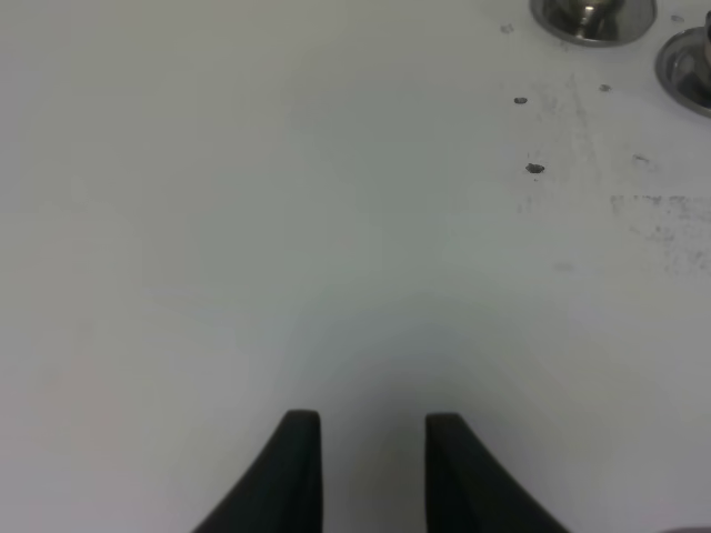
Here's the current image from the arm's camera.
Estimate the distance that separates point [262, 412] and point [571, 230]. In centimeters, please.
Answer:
21.7 centimeters
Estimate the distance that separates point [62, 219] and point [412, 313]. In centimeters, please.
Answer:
22.2 centimeters
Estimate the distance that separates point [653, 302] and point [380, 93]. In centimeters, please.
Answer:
23.0 centimeters
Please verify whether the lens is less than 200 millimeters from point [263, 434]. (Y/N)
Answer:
N
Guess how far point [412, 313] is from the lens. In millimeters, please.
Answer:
385 millimeters
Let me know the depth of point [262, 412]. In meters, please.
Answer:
0.353 meters
